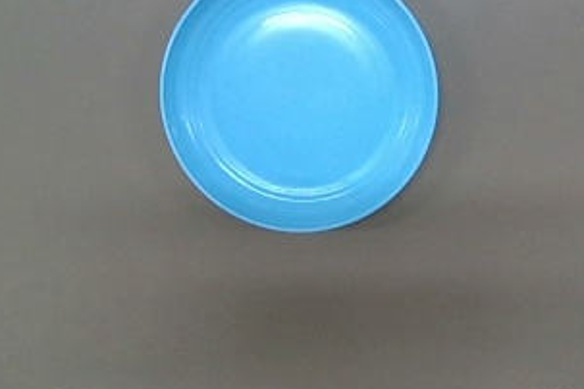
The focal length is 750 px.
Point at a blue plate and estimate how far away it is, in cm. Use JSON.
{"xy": [301, 95], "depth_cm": 54.8}
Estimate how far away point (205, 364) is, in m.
0.58
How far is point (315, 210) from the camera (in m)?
0.55
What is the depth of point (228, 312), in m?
0.58
